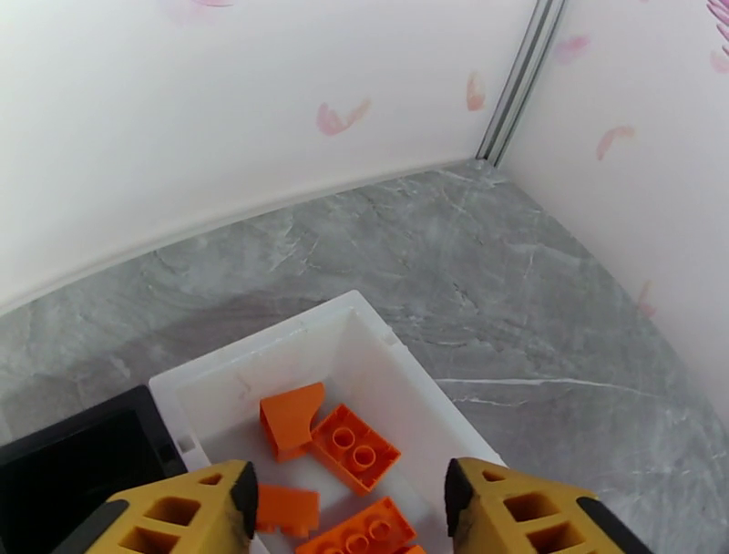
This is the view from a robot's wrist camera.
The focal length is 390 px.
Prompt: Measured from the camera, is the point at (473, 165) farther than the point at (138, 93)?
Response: yep

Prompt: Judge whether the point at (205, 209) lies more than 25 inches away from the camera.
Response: nope

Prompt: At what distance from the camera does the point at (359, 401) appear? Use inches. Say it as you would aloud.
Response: nine inches

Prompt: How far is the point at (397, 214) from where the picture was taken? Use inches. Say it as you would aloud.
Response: sixteen inches

